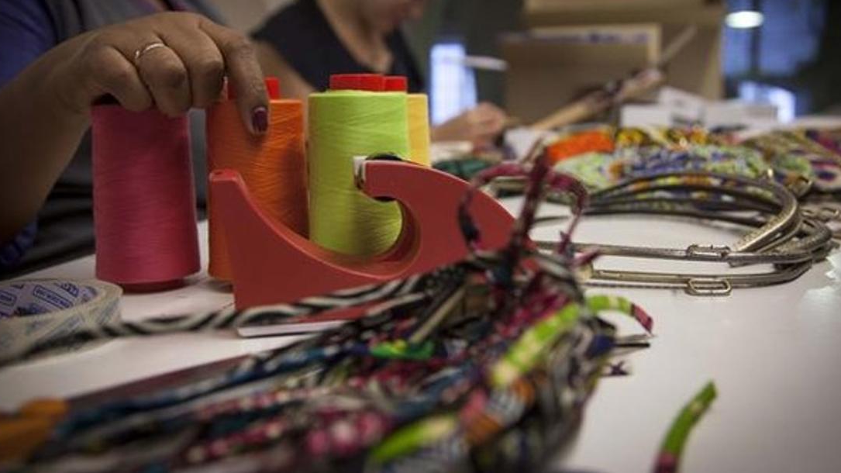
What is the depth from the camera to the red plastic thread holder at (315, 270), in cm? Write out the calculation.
Opposite edges: (226, 255), (511, 215)
Physical span across the line of sight ≈ 17.2 cm
Span in the image = √((511 - 226)² + (255 - 215)²) = 288 px
Focal length ≈ 700 px
Distance from the camera = focal length · physical span / span in the image = 700 · 17.2 / 288 = 41.8 cm
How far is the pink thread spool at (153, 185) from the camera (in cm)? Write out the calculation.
Opposite edges: (141, 111), (148, 290)
Physical span across the line of sight ≈ 11.9 cm
Span in the image = √((148 - 141)² + (290 - 111)²) = 179 px
Distance from the camera = focal length · physical span / span in the image = 700 · 11.9 / 179 = 46.5 cm
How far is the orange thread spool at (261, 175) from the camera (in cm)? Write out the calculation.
Opposite edges: (227, 99), (229, 282)
Physical span across the line of sight ≈ 12.6 cm
Span in the image = √((229 - 227)² + (282 - 99)²) = 183 px
Distance from the camera = focal length · physical span / span in the image = 700 · 12.6 / 183 = 48.2 cm
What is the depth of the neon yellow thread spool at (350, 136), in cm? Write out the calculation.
Opposite edges: (358, 73), (358, 257)
Physical span across the line of sight ≈ 12.1 cm
Span in the image = 257 - 73 = 184 px
Distance from the camera = focal length · physical span / span in the image = 700 · 12.1 / 184 = 46.0 cm
